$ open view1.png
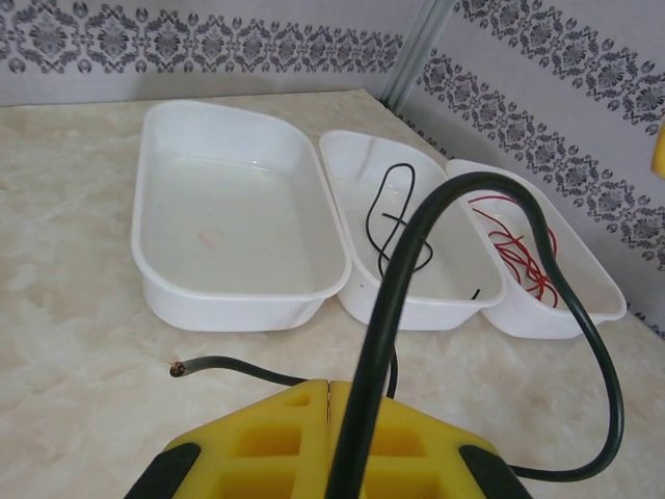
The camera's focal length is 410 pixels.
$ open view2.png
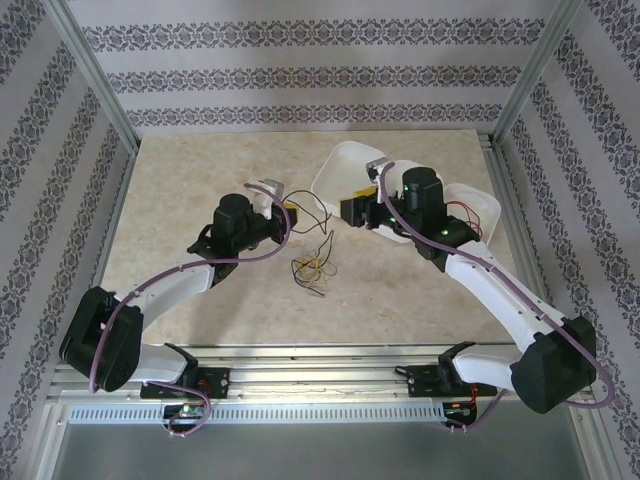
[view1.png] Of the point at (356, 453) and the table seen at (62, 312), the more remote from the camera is the table seen at (62, 312).
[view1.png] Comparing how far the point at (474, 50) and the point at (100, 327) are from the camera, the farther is the point at (474, 50).
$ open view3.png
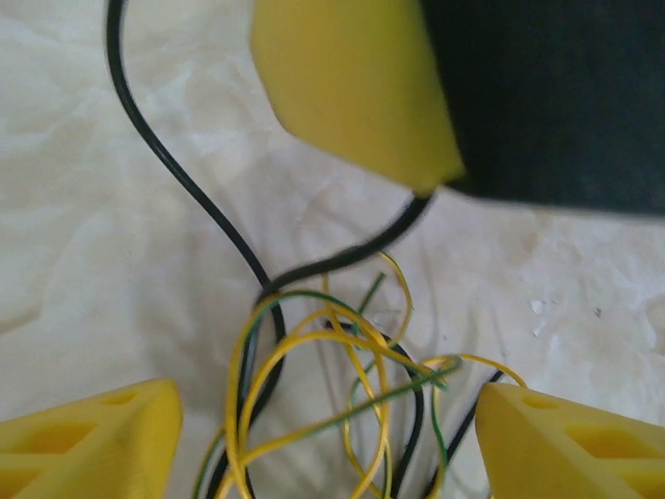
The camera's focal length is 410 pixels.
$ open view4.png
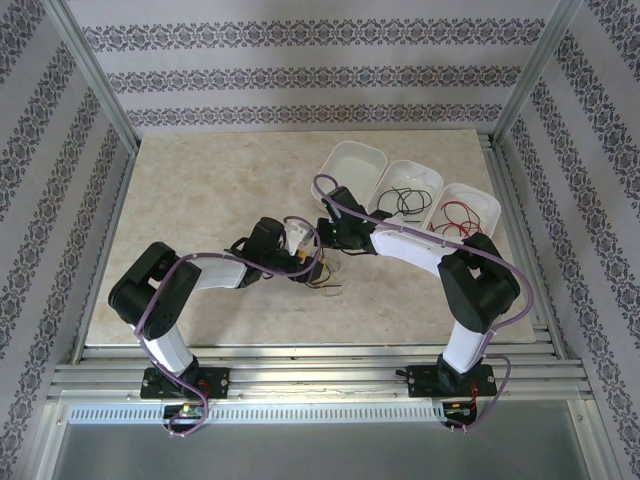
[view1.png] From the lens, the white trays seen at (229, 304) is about 27 centimetres away.
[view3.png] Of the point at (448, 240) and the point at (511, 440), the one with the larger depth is the point at (448, 240).
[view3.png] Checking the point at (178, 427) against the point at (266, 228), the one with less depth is the point at (178, 427).
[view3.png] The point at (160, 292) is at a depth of 12 centimetres.
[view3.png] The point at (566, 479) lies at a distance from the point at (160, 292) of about 10 centimetres.
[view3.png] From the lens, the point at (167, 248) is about 12 centimetres away.
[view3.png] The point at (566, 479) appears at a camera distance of 6 centimetres.
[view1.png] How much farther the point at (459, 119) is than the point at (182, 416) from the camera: 47 centimetres.
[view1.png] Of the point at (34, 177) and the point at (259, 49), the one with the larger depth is the point at (259, 49).
